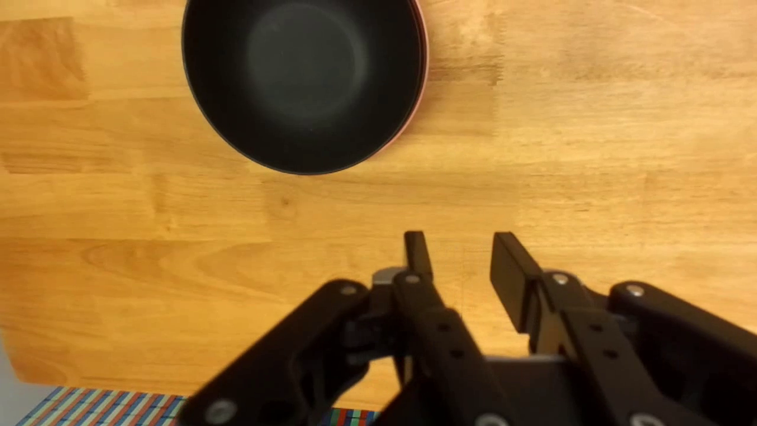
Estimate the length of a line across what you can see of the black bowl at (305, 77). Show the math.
Real size ~ 19.2 cm
Opposite edges: (190, 87), (423, 87)
Apparent size = 423 - 190 = 233 px
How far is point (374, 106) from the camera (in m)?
0.386
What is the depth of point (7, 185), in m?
0.501
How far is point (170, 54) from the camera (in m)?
0.419
